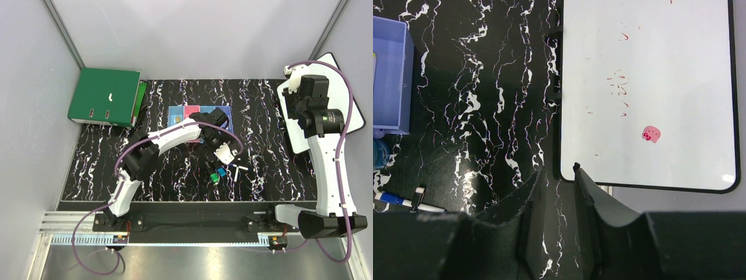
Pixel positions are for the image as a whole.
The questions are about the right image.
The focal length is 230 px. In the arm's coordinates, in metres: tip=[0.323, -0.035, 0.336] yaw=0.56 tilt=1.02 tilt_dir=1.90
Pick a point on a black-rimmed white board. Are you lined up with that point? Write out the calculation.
Black-rimmed white board: pixel (647, 94)
Where the gripper would land if lowered straight down: (505, 170)
Gap right in the image ≈ 0.213 m
Gap up in the image ≈ 0.125 m
Image right, in the arm's axes = (cos(yaw), sin(yaw)) = (cos(0.56), sin(0.56)) = (0.847, 0.531)
Image up, in the arm's axes = (-sin(yaw), cos(yaw)) = (-0.531, 0.847)
Move = gap right * image right + gap up * image up = 0.213 * (0.847, 0.531) + 0.125 * (-0.531, 0.847) = (0.114, 0.219) m
Target = tip + move = (0.323, -0.035) + (0.114, 0.219) = (0.437, 0.184) m
Distance to move = sqrt(0.114^2 + 0.219^2) = 0.247 m
Lined up (within 0.02 m)? 0.247 >= 0.02, so no
